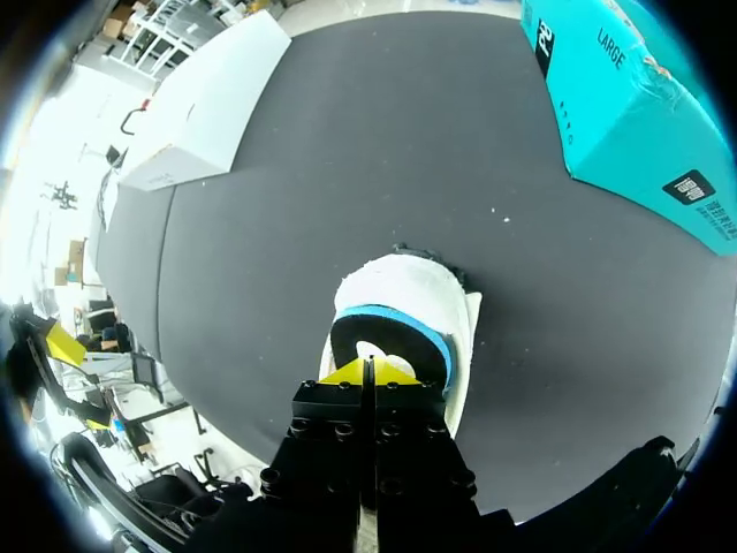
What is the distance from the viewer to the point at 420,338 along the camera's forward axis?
103 millimetres

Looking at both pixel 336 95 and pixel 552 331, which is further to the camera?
pixel 336 95

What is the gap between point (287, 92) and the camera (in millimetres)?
257

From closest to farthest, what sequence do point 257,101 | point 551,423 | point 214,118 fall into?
1. point 551,423
2. point 214,118
3. point 257,101

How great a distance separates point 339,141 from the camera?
0.733 ft

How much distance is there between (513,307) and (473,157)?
0.428ft

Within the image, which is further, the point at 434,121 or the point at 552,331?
the point at 434,121

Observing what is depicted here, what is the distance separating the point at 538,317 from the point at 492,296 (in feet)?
0.149

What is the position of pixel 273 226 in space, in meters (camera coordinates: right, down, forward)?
(-0.102, -0.048, 0.241)

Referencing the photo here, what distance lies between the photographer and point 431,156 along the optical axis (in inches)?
7.66

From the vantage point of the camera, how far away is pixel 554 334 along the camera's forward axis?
154mm

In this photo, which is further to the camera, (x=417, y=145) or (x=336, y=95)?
(x=336, y=95)

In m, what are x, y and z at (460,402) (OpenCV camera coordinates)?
(0.048, 0.070, 0.111)

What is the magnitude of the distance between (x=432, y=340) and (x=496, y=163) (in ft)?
0.548

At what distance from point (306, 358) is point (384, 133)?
9.09 inches

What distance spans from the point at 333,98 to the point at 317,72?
0.077 metres

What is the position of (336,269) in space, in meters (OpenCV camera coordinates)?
(-0.030, -0.002, 0.215)

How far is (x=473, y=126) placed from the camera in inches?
7.19

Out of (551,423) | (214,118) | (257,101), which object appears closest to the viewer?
(551,423)

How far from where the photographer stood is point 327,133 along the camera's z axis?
0.751 ft

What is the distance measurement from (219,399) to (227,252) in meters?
0.210

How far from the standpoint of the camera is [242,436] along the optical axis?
0.825 feet

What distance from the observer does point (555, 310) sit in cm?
15.6
